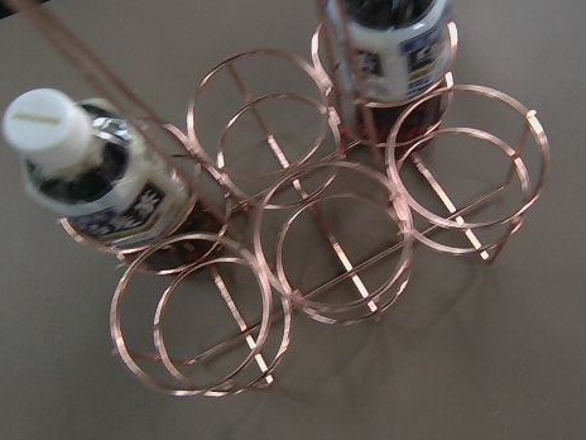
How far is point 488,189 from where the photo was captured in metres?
0.401

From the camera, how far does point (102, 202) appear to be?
0.289m

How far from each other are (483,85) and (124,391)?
0.334 metres

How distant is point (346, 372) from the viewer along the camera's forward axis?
1.280ft

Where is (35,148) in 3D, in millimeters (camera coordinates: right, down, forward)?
(-109, -31, 259)

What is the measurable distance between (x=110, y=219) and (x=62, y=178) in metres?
0.033

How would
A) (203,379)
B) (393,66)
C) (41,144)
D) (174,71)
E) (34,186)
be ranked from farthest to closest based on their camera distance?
(174,71) > (203,379) > (393,66) > (34,186) > (41,144)

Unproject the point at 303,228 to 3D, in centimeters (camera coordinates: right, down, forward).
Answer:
(0.8, 0.6, 42.1)

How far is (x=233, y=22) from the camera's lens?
0.476 m

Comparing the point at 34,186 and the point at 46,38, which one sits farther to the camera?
the point at 46,38

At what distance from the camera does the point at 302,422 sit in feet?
1.272

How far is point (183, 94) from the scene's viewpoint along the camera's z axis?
46.7cm

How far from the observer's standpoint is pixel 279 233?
1.387ft

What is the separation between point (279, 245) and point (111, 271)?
12.7cm

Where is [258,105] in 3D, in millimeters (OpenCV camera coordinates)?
(-26, -88, 451)

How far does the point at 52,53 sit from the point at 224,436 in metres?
0.339

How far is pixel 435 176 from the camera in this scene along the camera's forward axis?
16.16 inches

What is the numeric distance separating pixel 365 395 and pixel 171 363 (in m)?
0.135

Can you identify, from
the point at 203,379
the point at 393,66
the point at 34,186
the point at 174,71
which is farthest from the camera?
the point at 174,71

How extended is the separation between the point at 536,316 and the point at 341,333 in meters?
0.128

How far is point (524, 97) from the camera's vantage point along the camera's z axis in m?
0.412

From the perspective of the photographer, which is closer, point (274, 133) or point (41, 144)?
point (41, 144)

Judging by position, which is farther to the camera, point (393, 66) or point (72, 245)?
point (72, 245)
